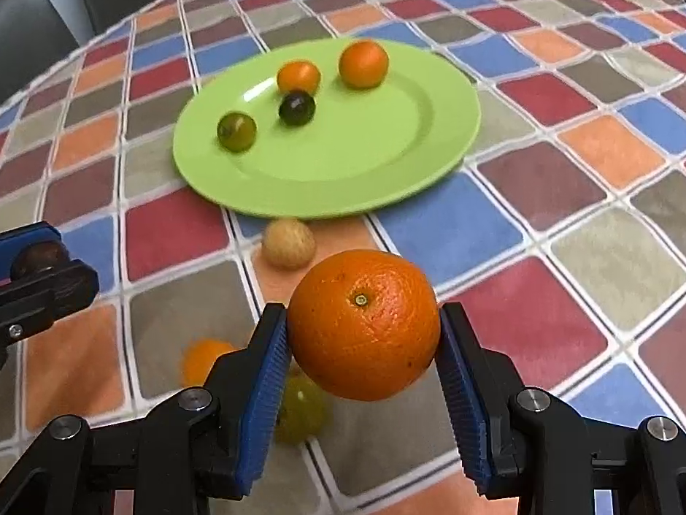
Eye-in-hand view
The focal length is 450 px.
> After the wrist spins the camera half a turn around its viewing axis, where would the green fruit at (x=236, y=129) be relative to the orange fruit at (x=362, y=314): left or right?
right
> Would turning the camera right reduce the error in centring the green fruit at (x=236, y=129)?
no
